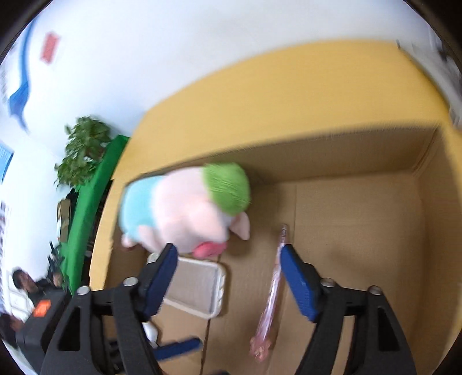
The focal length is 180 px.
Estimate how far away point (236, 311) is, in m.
0.180
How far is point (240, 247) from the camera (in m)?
0.213
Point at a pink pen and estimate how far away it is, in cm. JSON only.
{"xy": [260, 343], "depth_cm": 14.9}
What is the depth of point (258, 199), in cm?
22.7
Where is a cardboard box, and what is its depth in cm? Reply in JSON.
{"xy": [348, 154], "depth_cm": 13.4}
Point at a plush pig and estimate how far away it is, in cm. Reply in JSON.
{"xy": [188, 208], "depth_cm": 15.8}
